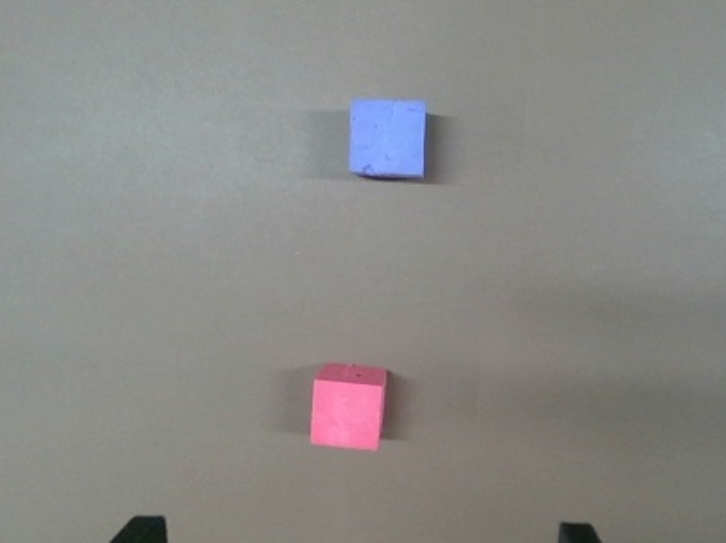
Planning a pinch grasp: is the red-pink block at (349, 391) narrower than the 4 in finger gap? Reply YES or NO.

YES.

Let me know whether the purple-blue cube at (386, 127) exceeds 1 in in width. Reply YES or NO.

YES.

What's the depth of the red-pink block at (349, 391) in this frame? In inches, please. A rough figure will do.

23 in.

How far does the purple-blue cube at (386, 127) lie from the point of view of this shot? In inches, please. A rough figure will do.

21 in.

